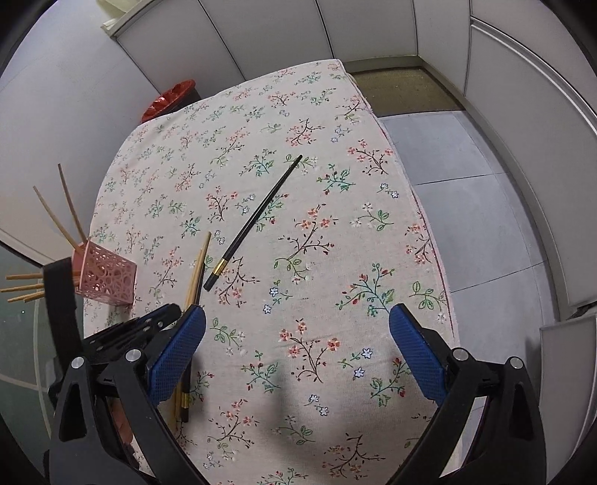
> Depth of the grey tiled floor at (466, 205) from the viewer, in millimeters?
486 mm.
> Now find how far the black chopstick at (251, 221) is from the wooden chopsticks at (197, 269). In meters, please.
0.087 m.
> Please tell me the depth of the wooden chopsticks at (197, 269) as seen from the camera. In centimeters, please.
25.5 cm.
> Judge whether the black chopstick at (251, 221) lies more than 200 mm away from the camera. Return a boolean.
True
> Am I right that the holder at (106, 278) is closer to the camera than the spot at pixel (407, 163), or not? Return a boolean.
True
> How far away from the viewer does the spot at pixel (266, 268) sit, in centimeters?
23.0 cm.
